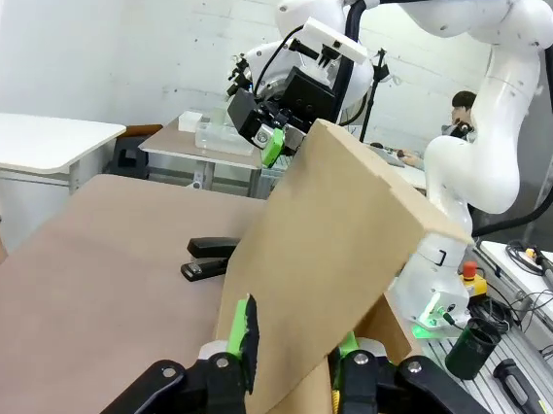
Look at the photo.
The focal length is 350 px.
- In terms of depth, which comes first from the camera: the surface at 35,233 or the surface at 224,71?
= surface at 35,233
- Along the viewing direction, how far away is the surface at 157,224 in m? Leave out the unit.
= 0.60
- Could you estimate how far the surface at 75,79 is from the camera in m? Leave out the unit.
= 2.02
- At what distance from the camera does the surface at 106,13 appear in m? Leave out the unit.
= 2.15
